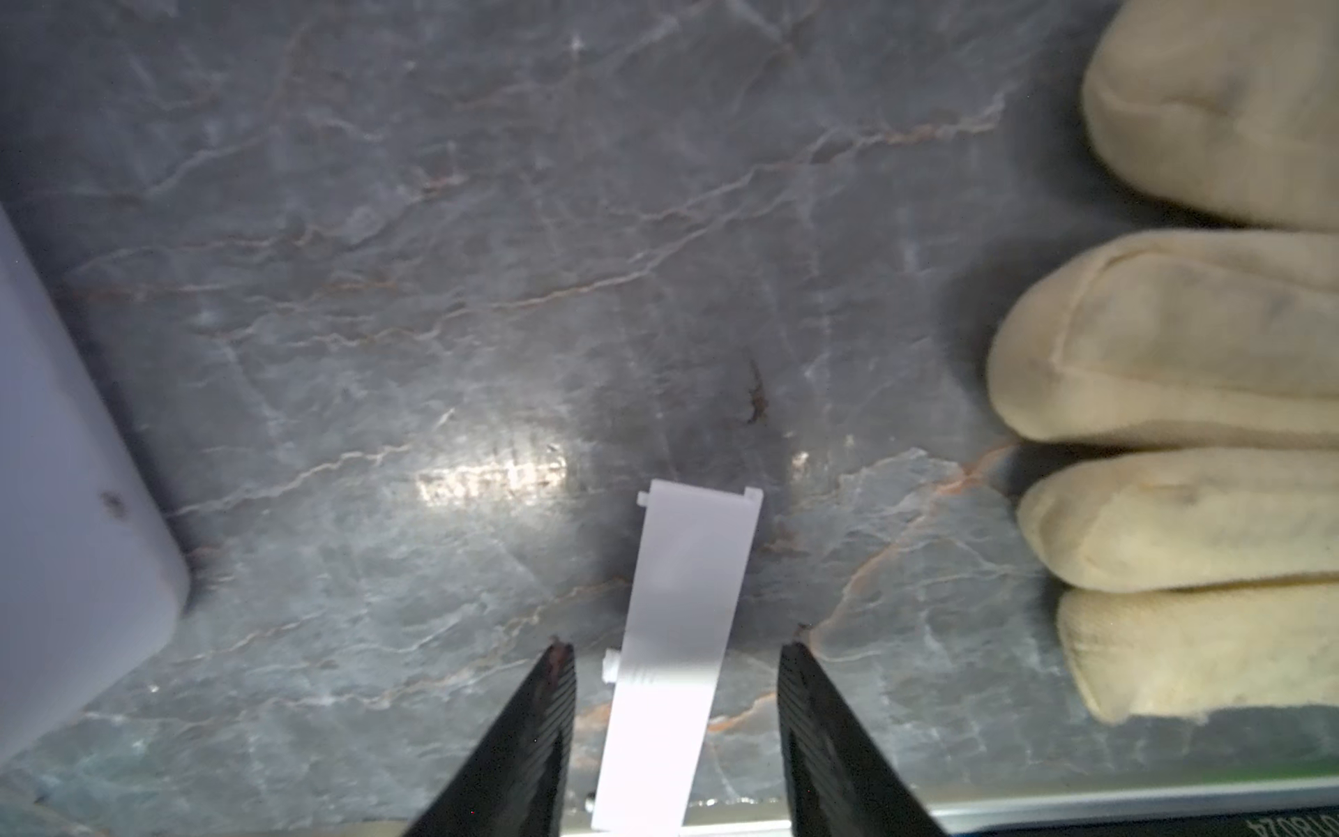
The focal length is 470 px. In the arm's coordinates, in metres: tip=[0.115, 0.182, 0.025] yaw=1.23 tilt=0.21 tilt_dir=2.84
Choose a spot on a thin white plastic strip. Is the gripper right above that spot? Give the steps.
Thin white plastic strip: pixel (699, 524)
Spot straight below the gripper: (676, 618)
Offset right in the image ~ 0.005 m
Offset up in the image ~ 0.023 m
Image right, in the arm's axes = (cos(yaw), sin(yaw)) = (cos(1.23), sin(1.23)) = (0.334, 0.942)
Image up, in the arm's axes = (-sin(yaw), cos(yaw)) = (-0.942, 0.334)
Move = offset right * image right + offset up * image up = 0.005 * (0.334, 0.942) + 0.023 * (-0.942, 0.334) = (-0.020, 0.012) m
Goal = tip + move = (0.115, 0.182) + (-0.020, 0.012) = (0.095, 0.194) m
Distance to move = sqrt((-0.020)**2 + 0.012**2) = 0.023 m
Lined up (within 0.02 m)? 0.023 >= 0.02, so no
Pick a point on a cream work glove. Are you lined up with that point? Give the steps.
Cream work glove: pixel (1169, 350)
Spot straight below the gripper: (676, 618)
Offset right in the image ~ 0.083 m
Offset up in the image ~ 0.062 m
Image right, in the arm's axes = (cos(yaw), sin(yaw)) = (cos(1.23), sin(1.23)) = (0.334, 0.942)
Image up, in the arm's axes = (-sin(yaw), cos(yaw)) = (-0.942, 0.334)
Move = offset right * image right + offset up * image up = 0.083 * (0.334, 0.942) + 0.062 * (-0.942, 0.334) = (-0.031, 0.099) m
Goal = tip + move = (0.115, 0.182) + (-0.031, 0.099) = (0.084, 0.281) m
Distance to move = sqrt((-0.031)**2 + 0.099**2) = 0.104 m
Lined up (within 0.02 m)? 0.104 >= 0.02, so no
